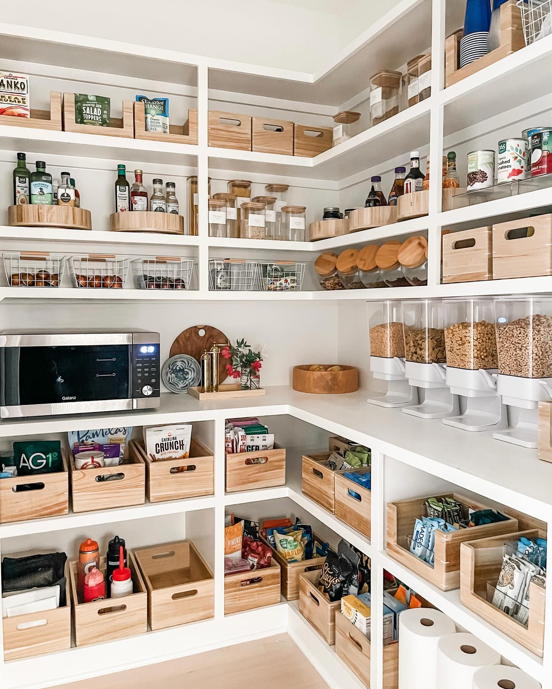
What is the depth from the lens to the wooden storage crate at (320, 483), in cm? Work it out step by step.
Edges: (328, 452), (326, 510)
True size across the line of sight ≈ 21.5 cm
Size in the image = √((328 - 326)² + (510 - 452)²) = 58 px
Focal length ≈ 570 px
Depth = focal length · true size / size in the image = 570 · 21.5 / 58 = 211.3 cm
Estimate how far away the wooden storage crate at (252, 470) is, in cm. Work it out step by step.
Edges: (225, 467), (285, 467)
True size across the line of sight ≈ 24.5 cm
Size in the image = 285 - 225 = 60 px
Depth = focal length · true size / size in the image = 570 · 24.5 / 60 = 232.8 cm
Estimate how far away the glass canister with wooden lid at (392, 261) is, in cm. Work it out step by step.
Edges: (387, 242), (396, 287)
True size across the line of sight ≈ 16.8 cm
Size in the image = √((396 - 387)² + (287 - 242)²) = 46 px
Depth = focal length · true size / size in the image = 570 · 16.8 / 46 = 208.2 cm
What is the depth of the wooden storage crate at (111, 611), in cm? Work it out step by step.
Edges: (128, 553), (128, 637)
True size across the line of sight ≈ 31.3 cm
Size in the image = 637 - 553 = 84 px
Depth = focal length · true size / size in the image = 570 · 31.3 / 84 = 212.4 cm
